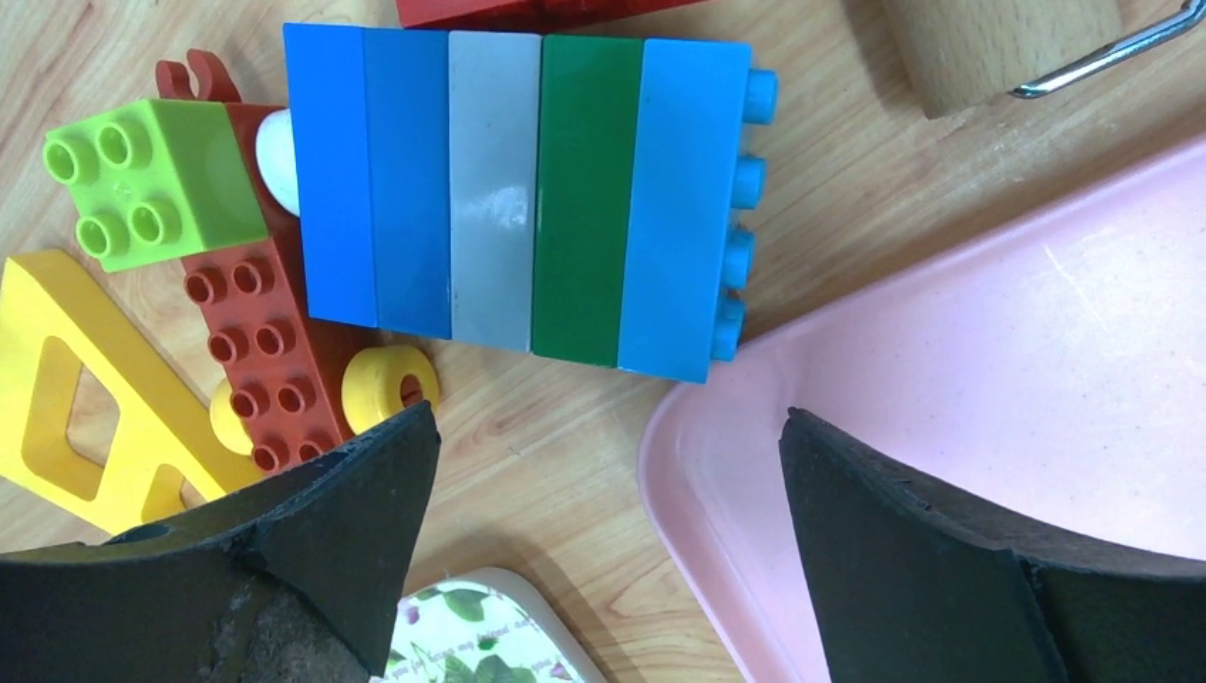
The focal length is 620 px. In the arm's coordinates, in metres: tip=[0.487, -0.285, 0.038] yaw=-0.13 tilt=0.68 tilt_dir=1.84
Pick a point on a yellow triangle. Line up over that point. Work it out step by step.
Yellow triangle: at (68, 333)
Where the gripper would land: (627, 395)
Gap right in the picture ≈ -0.181 m
Gap up in the picture ≈ 0.006 m
Picture right, in the arm's axes = (cos(yaw), sin(yaw)) = (cos(-0.13), sin(-0.13)) = (0.992, -0.130)
Picture up, in the arm's axes = (-sin(yaw), cos(yaw)) = (0.130, 0.992)
Move = gap right × picture right + gap up × picture up = -0.181 × (0.992, -0.130) + 0.006 × (0.130, 0.992) = (-0.179, 0.029) m
New position = tip + move = (0.487, -0.285) + (-0.179, 0.029) = (0.308, -0.256) m
Distance to move = √((-0.179)² + 0.029²) = 0.181 m
Lined up before moving (within 0.02 m)? 0.181 ≥ 0.02, so no
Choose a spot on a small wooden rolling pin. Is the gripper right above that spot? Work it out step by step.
Small wooden rolling pin: at (982, 46)
Where the gripper would land: (627, 395)
Gap right in the picture ≈ 0.065 m
Gap up in the picture ≈ 0.079 m
Picture right, in the arm's axes = (cos(yaw), sin(yaw)) = (cos(-0.13), sin(-0.13)) = (0.992, -0.130)
Picture up, in the arm's axes = (-sin(yaw), cos(yaw)) = (0.130, 0.992)
Move = gap right × picture right + gap up × picture up = 0.065 × (0.992, -0.130) + 0.079 × (0.130, 0.992) = (0.075, 0.070) m
New position = tip + move = (0.487, -0.285) + (0.075, 0.070) = (0.562, -0.215) m
Distance to move = √(0.075² + 0.070²) = 0.103 m
Lined up (within 0.02 m)? 0.103 ≥ 0.02, so no
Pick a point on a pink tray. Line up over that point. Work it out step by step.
Pink tray: at (1007, 366)
Where the gripper would land: (627, 395)
Gap right in the picture ≈ 0.087 m
Gap up in the picture ≈ 0.018 m
Picture right, in the arm's axes = (cos(yaw), sin(yaw)) = (cos(-0.13), sin(-0.13)) = (0.992, -0.130)
Picture up, in the arm's axes = (-sin(yaw), cos(yaw)) = (0.130, 0.992)
Move = gap right × picture right + gap up × picture up = 0.087 × (0.992, -0.130) + 0.018 × (0.130, 0.992) = (0.089, 0.007) m
New position = tip + move = (0.487, -0.285) + (0.089, 0.007) = (0.576, -0.278) m
Distance to move = √(0.089² + 0.007²) = 0.089 m
Lined up before moving (within 0.02 m)? 0.089 ≥ 0.02, so no
